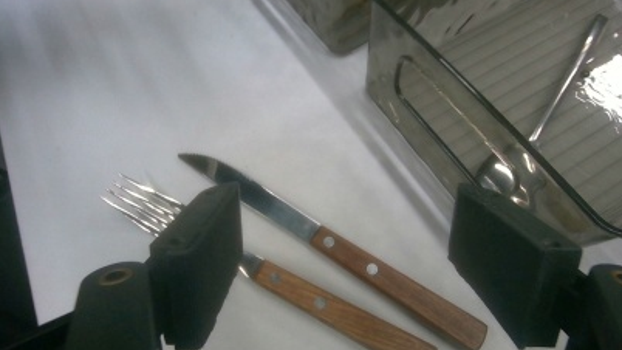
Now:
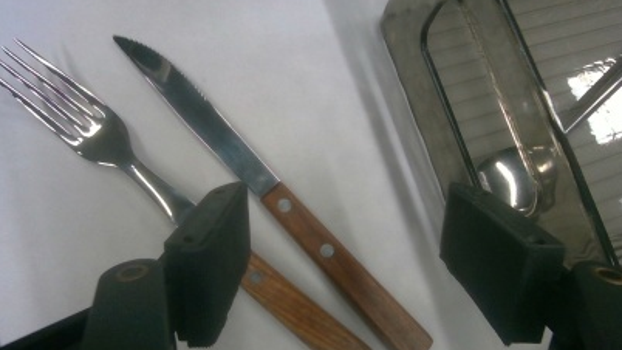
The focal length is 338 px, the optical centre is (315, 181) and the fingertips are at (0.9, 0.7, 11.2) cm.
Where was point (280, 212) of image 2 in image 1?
[327, 248]
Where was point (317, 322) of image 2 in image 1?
[381, 331]
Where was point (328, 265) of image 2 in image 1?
[376, 280]
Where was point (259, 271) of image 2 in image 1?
[322, 298]
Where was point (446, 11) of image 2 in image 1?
[408, 70]
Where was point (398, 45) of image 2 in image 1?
[384, 101]
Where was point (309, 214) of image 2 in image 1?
[350, 244]
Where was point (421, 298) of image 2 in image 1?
[466, 293]
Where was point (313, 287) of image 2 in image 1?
[369, 304]
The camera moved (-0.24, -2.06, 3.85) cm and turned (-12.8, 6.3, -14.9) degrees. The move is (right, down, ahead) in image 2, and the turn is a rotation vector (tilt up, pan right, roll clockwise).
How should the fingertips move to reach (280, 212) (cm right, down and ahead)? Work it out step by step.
Same point in image 1: (327, 248)
Lens distortion: small
With the camera's turn undone = (327, 248) rotated by (12.8, -6.3, 14.9) degrees = (282, 169)
Shift in y = 169 - 212 = -43 px
Pixels from centre = 169 - 181 = -12 px
Depth = (focal length * move down - pixels from centre * move ahead) / shift = (338 * (-2.06) - (-12) * 3.85) / (-43) = (-696.28 - (-46.2)) / (-43) = -650.08 / (-43) = 15.1 cm
Right of the camera = (x - centre x) * depth / focal length = (280 - 315) * 15.1 / 338 = -1.6 cm
Down from the camera = (y - centre y) * depth / focal length = (212 - 181) * 15.1 / 338 = 1.4 cm
From the fingertips = (right, down, depth) - fingertips = (-1.6, 1.4, 15.1) - (0.9, 0.7, 11.2) = (-2.5, 0.7, 3.9) cm
Would the fingertips close on that exact spot? no
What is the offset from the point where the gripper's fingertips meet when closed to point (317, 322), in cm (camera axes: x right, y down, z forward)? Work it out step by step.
Same point in image 1: (381, 331)
Lens distortion: small
With the camera's turn undone = (381, 331) rotated by (12.8, -6.3, 14.9) degrees = (312, 253)
Shift in y = 253 - 322 = -69 px
Pixels from centre = 253 - 181 = 72 px
Depth = (focal length * move down - pixels from centre * move ahead) / shift = (338 * (-2.06) - 72 * 3.85) / (-69) = (-696.28 - 277.2) / (-69) = -973.48 / (-69) = 14.1 cm
Right of the camera = (x - centre x) * depth / focal length = (317 - 315) * 14.1 / 338 = 0.1 cm
Down from the camera = (y - centre y) * depth / focal length = (322 - 181) * 14.1 / 338 = 5.9 cm
From the fingertips = (right, down, depth) - fingertips = (0.1, 5.9, 14.1) - (0.9, 0.7, 11.2) = (-0.8, 5.2, 2.9) cm
Would the fingertips close on that exact spot? no
